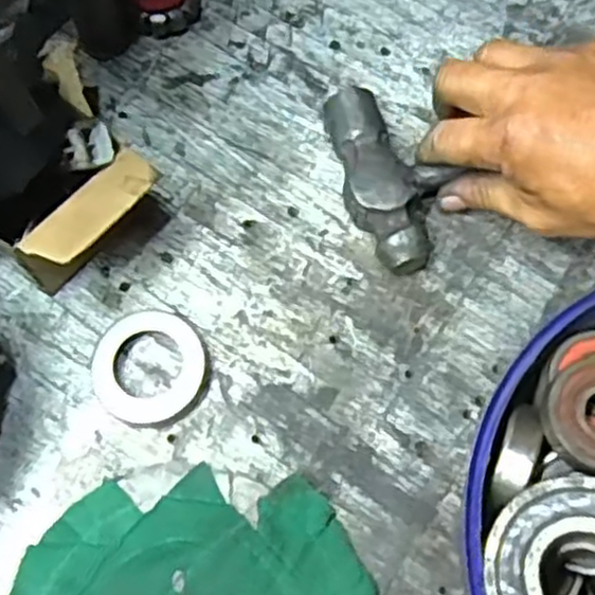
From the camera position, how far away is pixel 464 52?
0.486 metres

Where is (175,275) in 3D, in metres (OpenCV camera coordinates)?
(-0.068, -0.012, 0.436)

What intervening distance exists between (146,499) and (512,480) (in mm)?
174

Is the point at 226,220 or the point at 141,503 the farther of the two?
the point at 226,220

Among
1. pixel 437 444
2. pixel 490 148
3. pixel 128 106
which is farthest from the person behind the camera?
pixel 128 106

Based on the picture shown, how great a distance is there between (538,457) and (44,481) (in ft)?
0.773

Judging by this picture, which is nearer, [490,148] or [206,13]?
[490,148]

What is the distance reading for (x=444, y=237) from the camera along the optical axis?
0.443 metres

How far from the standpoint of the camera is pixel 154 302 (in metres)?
0.431

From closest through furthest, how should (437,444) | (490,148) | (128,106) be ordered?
1. (490,148)
2. (437,444)
3. (128,106)

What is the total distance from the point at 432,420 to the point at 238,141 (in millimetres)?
194

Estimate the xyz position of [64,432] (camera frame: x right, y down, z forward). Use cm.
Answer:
(-11.9, 6.8, 40.9)

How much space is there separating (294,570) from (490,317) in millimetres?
164

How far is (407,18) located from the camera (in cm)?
49.2

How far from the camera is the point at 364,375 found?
16.52 inches

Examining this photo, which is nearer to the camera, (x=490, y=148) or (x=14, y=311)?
(x=490, y=148)

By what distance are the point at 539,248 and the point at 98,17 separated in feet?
0.958

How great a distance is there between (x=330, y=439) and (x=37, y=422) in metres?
0.150

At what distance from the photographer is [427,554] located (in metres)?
0.393

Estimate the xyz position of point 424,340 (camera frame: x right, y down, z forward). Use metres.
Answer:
(0.067, 0.022, 0.425)

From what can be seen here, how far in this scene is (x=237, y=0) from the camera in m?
0.497

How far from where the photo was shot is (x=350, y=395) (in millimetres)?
416

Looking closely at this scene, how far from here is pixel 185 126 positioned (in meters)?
0.466
